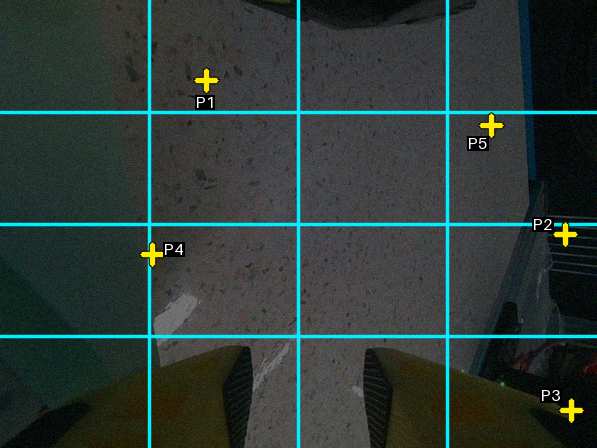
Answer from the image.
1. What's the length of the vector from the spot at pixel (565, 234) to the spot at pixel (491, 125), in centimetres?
About 34.6 centimeters.
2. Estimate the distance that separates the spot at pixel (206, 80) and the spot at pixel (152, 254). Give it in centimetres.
About 5.1 centimeters.
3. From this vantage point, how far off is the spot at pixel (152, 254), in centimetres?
About 10.2 centimeters.
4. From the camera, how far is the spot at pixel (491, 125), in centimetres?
About 32.9 centimeters.
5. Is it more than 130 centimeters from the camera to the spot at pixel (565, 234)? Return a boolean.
False
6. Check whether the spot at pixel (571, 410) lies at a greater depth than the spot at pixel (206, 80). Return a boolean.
True
